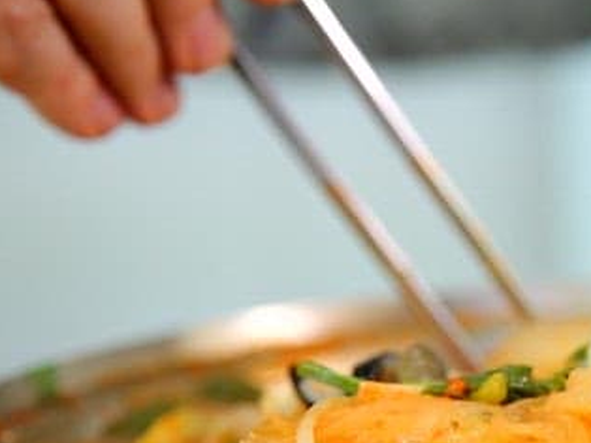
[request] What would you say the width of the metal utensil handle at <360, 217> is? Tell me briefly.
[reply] About 0.5 cm.
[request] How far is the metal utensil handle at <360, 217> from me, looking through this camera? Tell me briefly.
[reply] The metal utensil handle at <360, 217> sits about 61.5 cm away.
